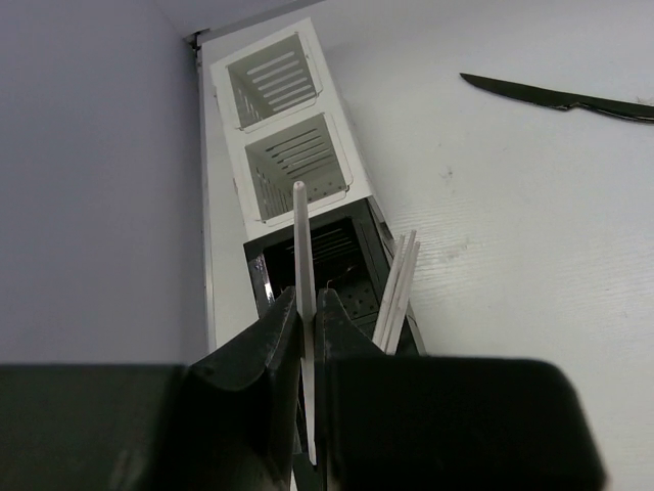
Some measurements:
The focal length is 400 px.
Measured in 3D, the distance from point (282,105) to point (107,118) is 7 inches.
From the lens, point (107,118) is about 16 inches away.
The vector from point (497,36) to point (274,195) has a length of 12 inches.
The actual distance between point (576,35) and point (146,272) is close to 20 inches.
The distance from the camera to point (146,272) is 17 inches.
